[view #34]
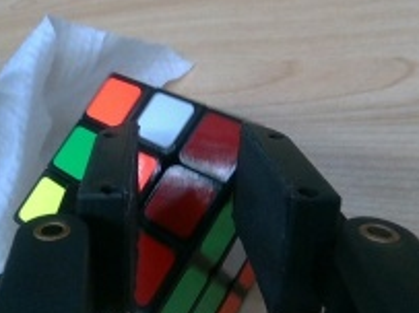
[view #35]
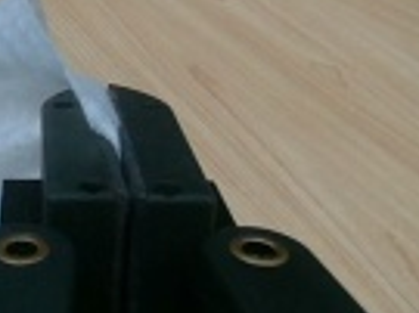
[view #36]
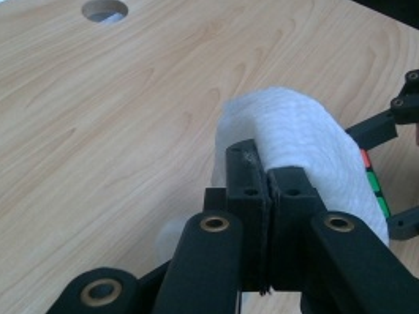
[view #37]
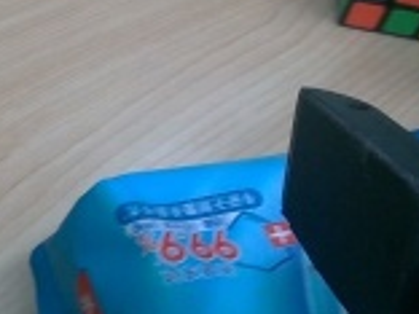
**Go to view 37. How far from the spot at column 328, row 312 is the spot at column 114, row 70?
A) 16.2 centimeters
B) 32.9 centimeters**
A

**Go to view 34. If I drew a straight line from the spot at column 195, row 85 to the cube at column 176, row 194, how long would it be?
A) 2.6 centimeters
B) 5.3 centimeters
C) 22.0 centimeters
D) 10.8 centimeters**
D

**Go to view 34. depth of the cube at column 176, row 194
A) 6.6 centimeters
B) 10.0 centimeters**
B

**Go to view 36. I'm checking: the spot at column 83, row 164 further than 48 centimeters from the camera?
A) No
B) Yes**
A

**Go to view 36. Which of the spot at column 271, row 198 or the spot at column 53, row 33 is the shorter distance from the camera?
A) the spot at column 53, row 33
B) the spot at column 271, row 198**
B

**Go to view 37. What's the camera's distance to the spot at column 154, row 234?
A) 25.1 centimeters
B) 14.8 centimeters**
B

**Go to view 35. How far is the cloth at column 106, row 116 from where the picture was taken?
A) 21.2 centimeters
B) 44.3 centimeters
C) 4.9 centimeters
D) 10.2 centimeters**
D

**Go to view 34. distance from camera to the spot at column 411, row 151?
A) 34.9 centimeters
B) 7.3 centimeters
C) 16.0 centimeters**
C

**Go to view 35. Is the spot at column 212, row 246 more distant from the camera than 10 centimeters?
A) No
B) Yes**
A

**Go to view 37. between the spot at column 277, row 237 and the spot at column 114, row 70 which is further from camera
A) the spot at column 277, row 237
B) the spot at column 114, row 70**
B

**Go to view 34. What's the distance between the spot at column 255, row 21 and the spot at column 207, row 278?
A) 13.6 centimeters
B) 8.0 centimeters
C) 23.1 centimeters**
A

